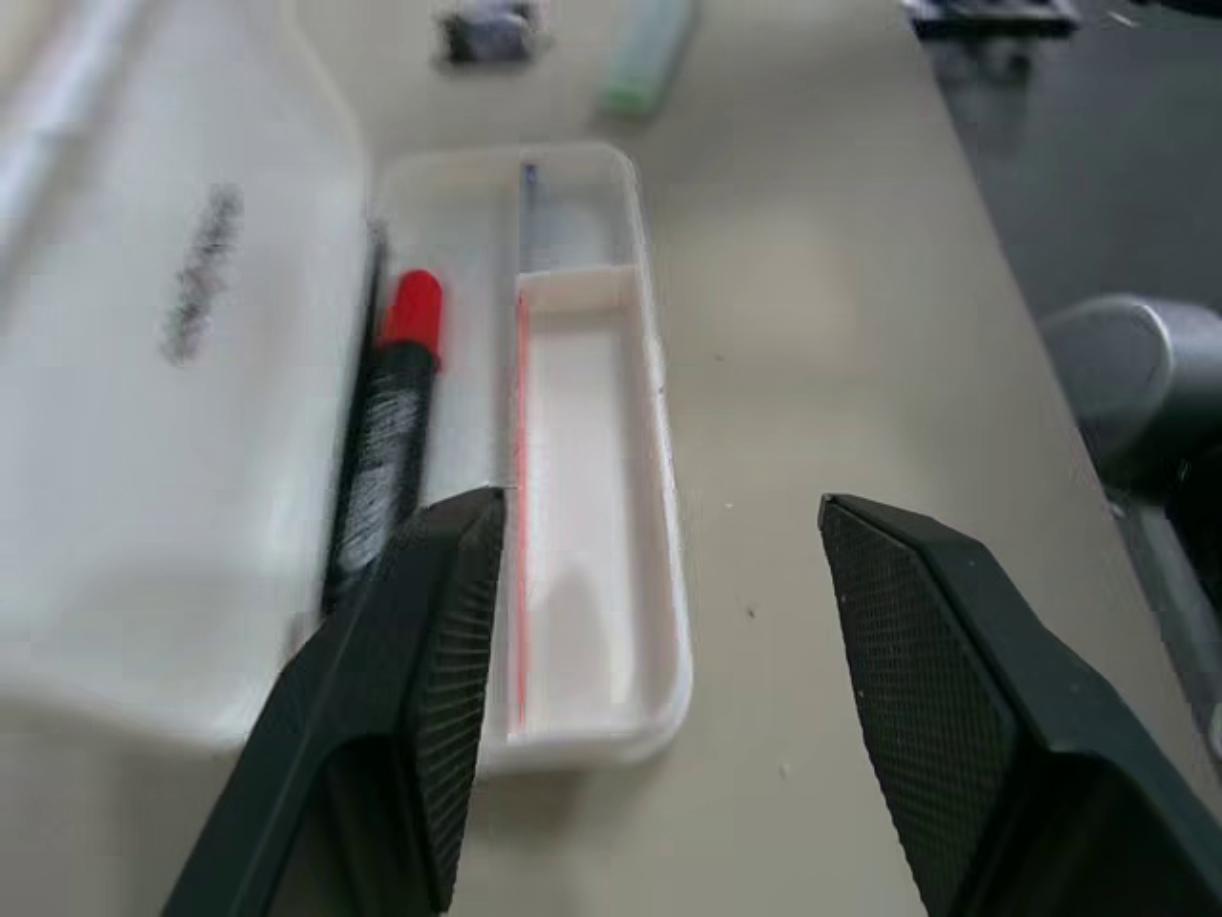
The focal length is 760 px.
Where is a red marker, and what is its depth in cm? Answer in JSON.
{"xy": [384, 497], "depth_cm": 17.8}
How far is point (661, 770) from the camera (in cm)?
16.2
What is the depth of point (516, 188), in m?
0.250
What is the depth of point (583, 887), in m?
0.152
